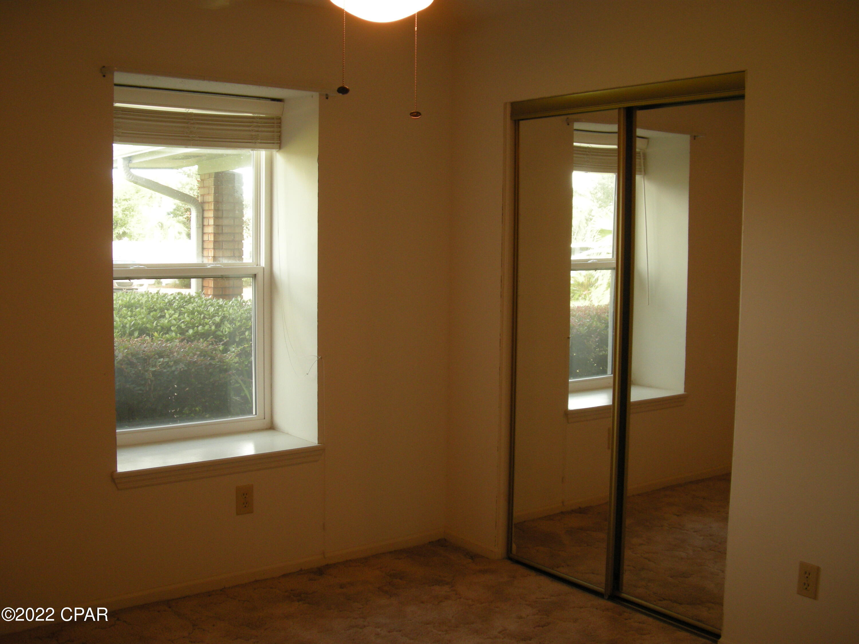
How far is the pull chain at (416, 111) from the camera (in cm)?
227.0
